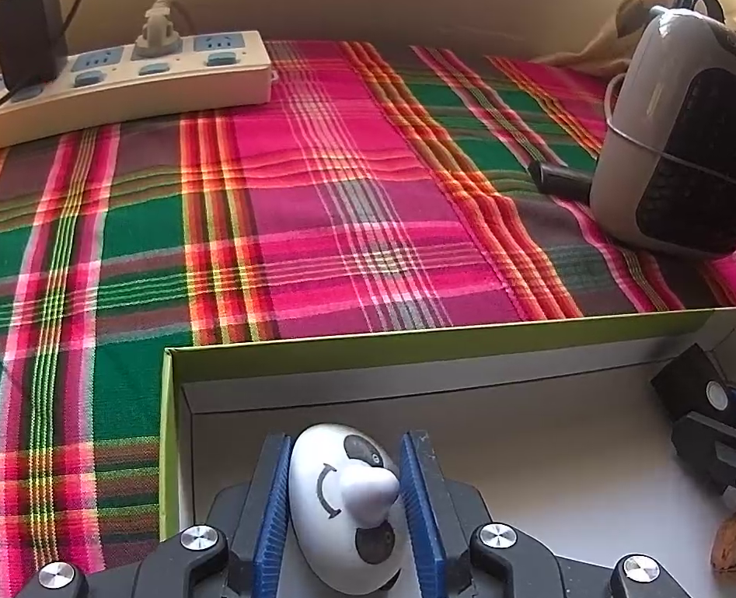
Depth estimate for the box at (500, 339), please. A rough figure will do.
138 mm
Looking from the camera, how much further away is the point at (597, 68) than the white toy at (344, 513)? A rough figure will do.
329 mm
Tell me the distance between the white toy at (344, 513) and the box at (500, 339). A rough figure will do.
69 mm
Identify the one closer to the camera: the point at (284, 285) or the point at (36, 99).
the point at (284, 285)
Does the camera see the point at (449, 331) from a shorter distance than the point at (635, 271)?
yep
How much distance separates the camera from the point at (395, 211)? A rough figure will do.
215 mm
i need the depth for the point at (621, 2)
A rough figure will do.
369 mm
